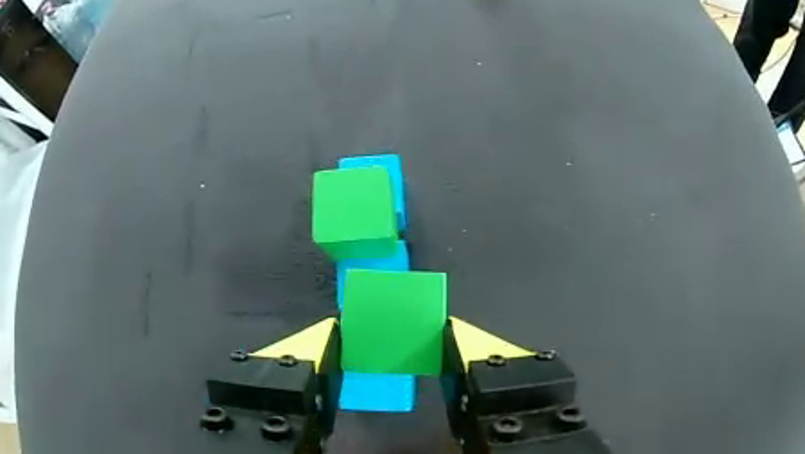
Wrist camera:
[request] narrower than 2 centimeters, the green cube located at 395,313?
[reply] no
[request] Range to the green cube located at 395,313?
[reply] 0.107 meters
